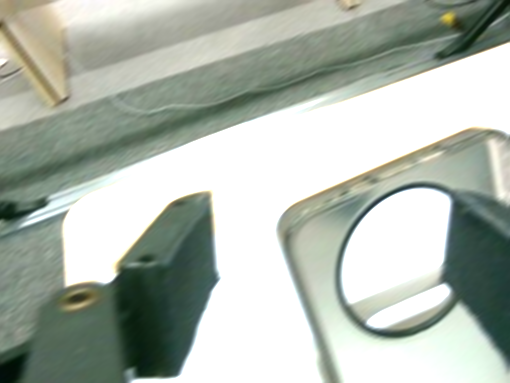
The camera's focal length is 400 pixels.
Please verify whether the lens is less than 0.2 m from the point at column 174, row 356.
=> yes
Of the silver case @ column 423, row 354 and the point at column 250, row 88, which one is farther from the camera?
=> the point at column 250, row 88
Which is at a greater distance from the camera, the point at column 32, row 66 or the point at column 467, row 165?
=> the point at column 32, row 66
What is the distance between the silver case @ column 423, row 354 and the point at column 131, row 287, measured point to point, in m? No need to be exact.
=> 0.11 m
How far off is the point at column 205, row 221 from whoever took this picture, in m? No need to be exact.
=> 0.09 m
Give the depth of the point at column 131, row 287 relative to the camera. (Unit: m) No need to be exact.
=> 0.07 m
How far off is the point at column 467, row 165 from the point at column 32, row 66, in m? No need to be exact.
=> 1.58 m
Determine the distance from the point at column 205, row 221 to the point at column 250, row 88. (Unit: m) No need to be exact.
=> 1.38 m
